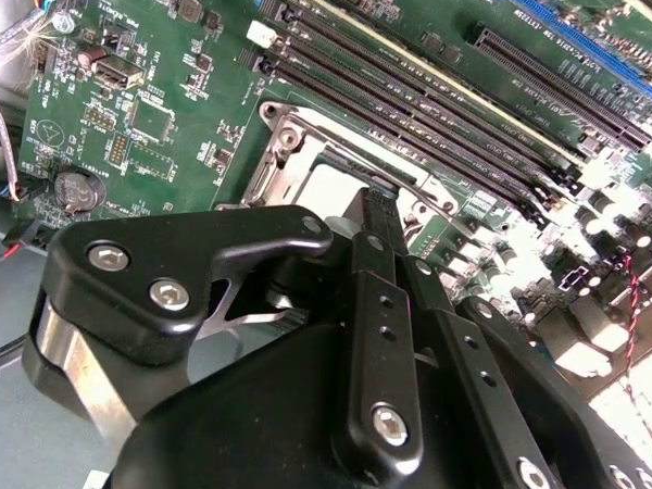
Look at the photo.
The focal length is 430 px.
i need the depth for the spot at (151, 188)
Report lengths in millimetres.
Depth: 209 mm.

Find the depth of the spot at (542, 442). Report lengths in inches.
Its depth is about 3.6 in.

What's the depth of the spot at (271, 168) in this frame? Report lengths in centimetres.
I'd say 19.4 cm.

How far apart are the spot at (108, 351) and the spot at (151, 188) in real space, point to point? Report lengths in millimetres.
Estimated: 154 mm.

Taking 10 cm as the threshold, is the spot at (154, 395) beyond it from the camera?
No.

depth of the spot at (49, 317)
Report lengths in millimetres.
About 73 mm.

